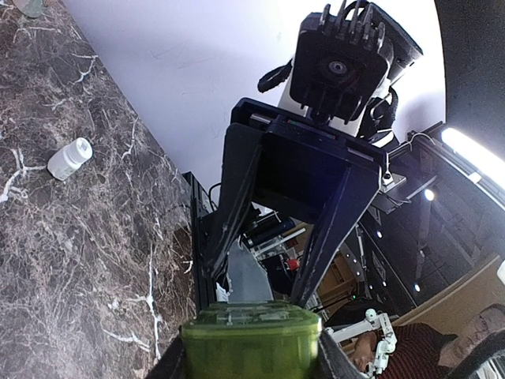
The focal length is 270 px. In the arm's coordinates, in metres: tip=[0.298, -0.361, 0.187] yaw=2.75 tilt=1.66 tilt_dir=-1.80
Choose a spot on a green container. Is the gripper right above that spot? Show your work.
Green container: at (235, 341)
Spot straight below the gripper: (252, 334)
Offset right in the picture ≈ -0.020 m
Offset up in the picture ≈ -0.023 m
Picture right, in the arm's axes = (cos(yaw), sin(yaw)) = (cos(2.75), sin(2.75)) = (-0.924, 0.382)
Picture up, in the arm's axes = (-sin(yaw), cos(yaw)) = (-0.382, -0.924)
Move = offset right × picture right + offset up × picture up = -0.020 × (-0.924, 0.382) + (-0.023) × (-0.382, -0.924) = (0.027, 0.014) m
Target = tip + move = (0.298, -0.361) + (0.027, 0.014) = (0.325, -0.347) m
Distance to move = √(0.027² + 0.014²) = 0.030 m
Lined up (within 0.02 m)? 0.030 ≥ 0.02, so no
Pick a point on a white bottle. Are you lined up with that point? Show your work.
White bottle: at (67, 161)
Spot straight below the gripper: (252, 334)
Offset right in the picture ≈ -0.134 m
Offset up in the picture ≈ 0.162 m
Picture right, in the arm's axes = (cos(yaw), sin(yaw)) = (cos(2.75), sin(2.75)) = (-0.924, 0.382)
Picture up, in the arm's axes = (-sin(yaw), cos(yaw)) = (-0.382, -0.924)
Move = offset right × picture right + offset up × picture up = -0.134 × (-0.924, 0.382) + 0.162 × (-0.382, -0.924) = (0.062, -0.201) m
Target = tip + move = (0.298, -0.361) + (0.062, -0.201) = (0.360, -0.562) m
Distance to move = √(0.062² + (-0.201)²) = 0.210 m
Lined up (within 0.02 m)? 0.210 ≥ 0.02, so no
